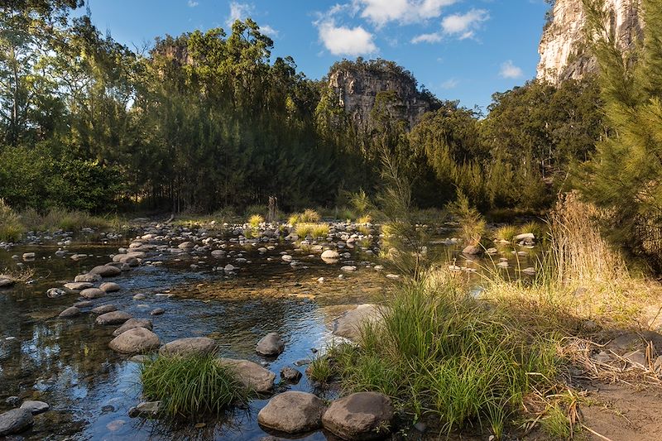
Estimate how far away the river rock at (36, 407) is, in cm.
352.0
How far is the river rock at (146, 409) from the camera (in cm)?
350.0
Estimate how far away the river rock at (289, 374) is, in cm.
423.4
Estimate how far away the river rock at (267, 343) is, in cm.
496.5
